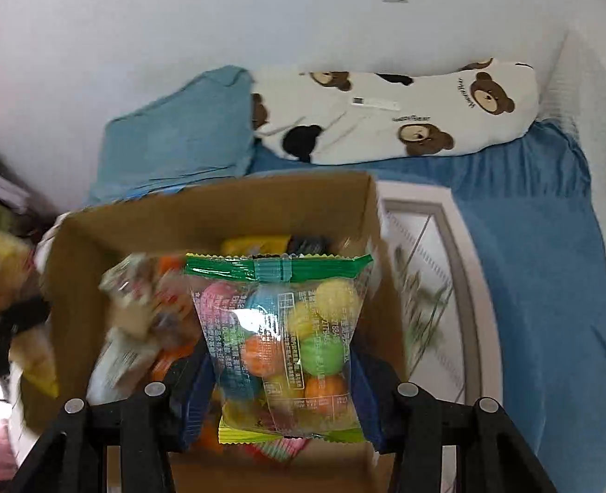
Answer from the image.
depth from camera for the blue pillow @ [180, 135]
877 millimeters

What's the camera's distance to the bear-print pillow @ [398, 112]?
791 millimeters

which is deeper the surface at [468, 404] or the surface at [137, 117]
the surface at [137, 117]

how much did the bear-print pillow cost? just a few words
can't tell from the photo

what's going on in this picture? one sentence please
a black gripper holds a clear packet of colorful balls above an open cardboard box of packaged items, with a blue bed and pillows behind it.

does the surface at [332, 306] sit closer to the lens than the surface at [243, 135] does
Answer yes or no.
yes

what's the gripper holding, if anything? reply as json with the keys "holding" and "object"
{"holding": true, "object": "clear plastic packet of colorful round balls"}

